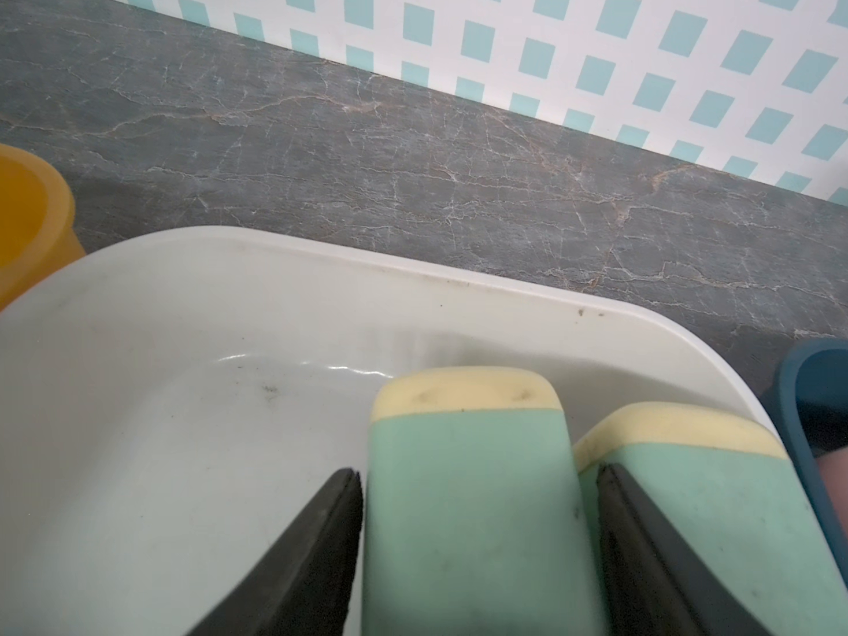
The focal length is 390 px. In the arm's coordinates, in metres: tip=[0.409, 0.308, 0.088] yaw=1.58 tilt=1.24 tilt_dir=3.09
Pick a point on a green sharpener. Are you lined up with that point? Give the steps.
Green sharpener: pixel (467, 537)
Spot straight below the gripper: (479, 499)
Offset right in the image ≈ -0.004 m
Offset up in the image ≈ -0.009 m
Image right, in the arm's axes = (cos(yaw), sin(yaw)) = (cos(1.58), sin(1.58)) = (-0.009, 1.000)
Image up, in the arm's axes = (-sin(yaw), cos(yaw)) = (-1.000, -0.009)
Move = offset right * image right + offset up * image up = -0.004 * (-0.009, 1.000) + (-0.009) * (-1.000, -0.009) = (0.009, -0.004) m
Target = tip + move = (0.409, 0.308) + (0.009, -0.004) = (0.418, 0.304) m
Distance to move = sqrt(0.009^2 + (-0.004)^2) = 0.010 m
Lined up (within 0.02 m)? 0.010 < 0.02, so yes
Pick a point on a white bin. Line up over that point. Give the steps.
White bin: pixel (230, 279)
Spot straight below the gripper: (479, 499)
Offset right in the image ≈ -0.095 m
Offset up in the image ≈ 0.075 m
Image right, in the arm's axes = (cos(yaw), sin(yaw)) = (cos(1.58), sin(1.58)) = (-0.009, 1.000)
Image up, in the arm's axes = (-sin(yaw), cos(yaw)) = (-1.000, -0.009)
Move = offset right * image right + offset up * image up = -0.095 * (-0.009, 1.000) + 0.075 * (-1.000, -0.009) = (-0.074, -0.096) m
Target = tip + move = (0.409, 0.308) + (-0.074, -0.096) = (0.335, 0.212) m
Distance to move = sqrt((-0.074)^2 + (-0.096)^2) = 0.121 m
Lined up to begin with (within 0.02 m)? 0.121 >= 0.02, so no
